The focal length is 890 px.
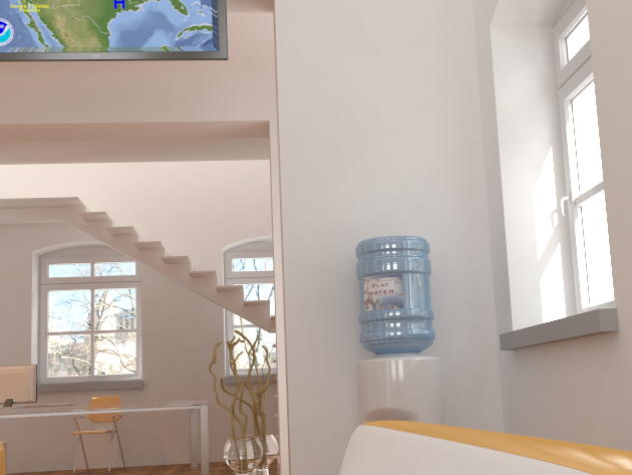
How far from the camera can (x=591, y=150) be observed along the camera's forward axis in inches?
181

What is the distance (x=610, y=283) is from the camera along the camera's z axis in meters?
4.48

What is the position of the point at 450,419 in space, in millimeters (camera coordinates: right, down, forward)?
(705, 949, 4613)

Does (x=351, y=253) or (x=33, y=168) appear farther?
(x=33, y=168)

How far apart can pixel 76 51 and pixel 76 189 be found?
664 cm

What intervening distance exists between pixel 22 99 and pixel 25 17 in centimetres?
269

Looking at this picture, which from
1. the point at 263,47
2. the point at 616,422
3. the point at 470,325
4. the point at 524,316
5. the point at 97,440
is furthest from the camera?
the point at 97,440

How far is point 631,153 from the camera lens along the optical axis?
116 inches

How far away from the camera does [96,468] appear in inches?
417

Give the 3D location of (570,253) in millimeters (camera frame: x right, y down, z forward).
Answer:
(1299, 82, 4495)

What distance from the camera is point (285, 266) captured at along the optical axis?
15.4ft

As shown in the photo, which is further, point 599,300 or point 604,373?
point 599,300

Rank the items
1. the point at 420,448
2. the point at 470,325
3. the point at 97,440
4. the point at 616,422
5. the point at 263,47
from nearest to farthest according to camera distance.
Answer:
the point at 420,448
the point at 616,422
the point at 470,325
the point at 263,47
the point at 97,440

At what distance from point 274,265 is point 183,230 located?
4.22 m

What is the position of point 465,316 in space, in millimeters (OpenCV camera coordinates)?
(800, 423, 4711)

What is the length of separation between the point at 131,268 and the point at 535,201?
944 cm

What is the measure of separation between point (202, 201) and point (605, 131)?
8.44m

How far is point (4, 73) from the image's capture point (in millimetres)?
7250

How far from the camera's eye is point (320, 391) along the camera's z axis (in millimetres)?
4596

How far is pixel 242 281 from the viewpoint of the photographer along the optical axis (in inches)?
450

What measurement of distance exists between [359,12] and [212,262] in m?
6.52

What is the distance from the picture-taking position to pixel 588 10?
3.31 metres
